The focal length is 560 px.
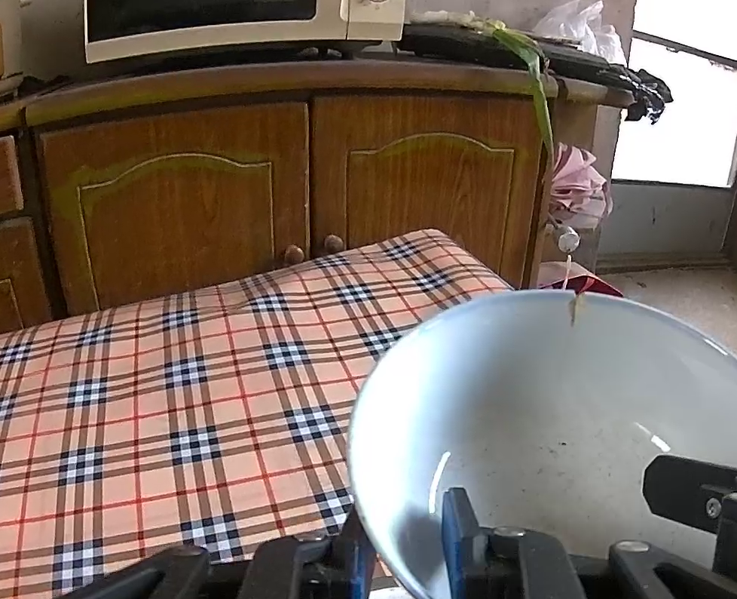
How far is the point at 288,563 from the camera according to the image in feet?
0.285

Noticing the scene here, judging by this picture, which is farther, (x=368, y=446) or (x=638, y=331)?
(x=638, y=331)

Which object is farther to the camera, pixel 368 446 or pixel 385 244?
pixel 385 244

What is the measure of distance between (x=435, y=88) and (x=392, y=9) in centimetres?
14.1

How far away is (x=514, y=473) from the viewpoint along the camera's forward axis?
169 mm

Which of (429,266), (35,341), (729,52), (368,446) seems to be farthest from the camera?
(729,52)

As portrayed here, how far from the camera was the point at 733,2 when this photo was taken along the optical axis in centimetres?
152.0

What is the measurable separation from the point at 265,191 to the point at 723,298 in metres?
1.661

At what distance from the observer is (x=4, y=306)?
0.694 m

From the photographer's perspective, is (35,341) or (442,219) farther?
(442,219)

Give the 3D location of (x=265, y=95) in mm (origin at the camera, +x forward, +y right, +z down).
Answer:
(690, -135, -266)

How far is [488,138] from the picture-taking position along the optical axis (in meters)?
0.804

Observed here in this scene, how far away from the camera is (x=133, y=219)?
0.704 meters

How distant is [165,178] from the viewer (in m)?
0.696

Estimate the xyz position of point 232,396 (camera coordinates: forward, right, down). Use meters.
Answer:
(0.478, -0.119, 0.082)

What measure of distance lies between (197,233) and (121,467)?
1.340ft

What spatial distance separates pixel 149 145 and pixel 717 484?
2.331 feet

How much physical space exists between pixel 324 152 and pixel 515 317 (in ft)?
2.021

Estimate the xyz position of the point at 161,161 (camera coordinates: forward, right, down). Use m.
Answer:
(0.685, -0.268, -0.184)

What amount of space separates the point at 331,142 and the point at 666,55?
1.432 meters

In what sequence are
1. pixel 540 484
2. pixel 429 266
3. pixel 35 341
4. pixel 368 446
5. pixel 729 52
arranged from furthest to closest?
pixel 729 52
pixel 429 266
pixel 35 341
pixel 540 484
pixel 368 446

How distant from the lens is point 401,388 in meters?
0.157

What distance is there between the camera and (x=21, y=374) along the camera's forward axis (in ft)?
1.625
